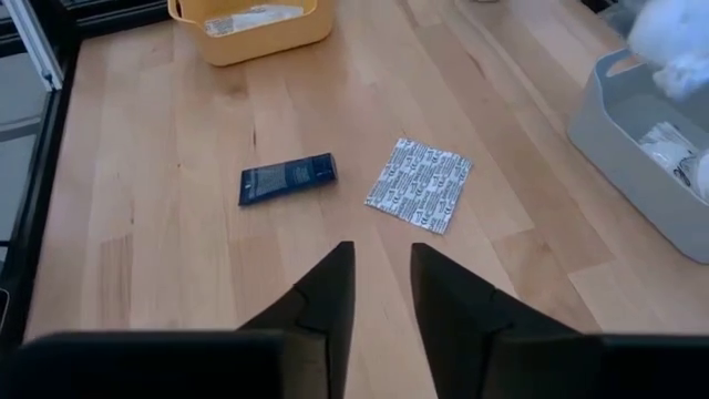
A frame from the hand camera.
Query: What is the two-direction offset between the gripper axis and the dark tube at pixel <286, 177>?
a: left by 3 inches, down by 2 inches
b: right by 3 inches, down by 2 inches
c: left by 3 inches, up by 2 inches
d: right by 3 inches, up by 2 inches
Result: a
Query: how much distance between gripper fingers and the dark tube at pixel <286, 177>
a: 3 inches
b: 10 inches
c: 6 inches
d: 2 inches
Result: b
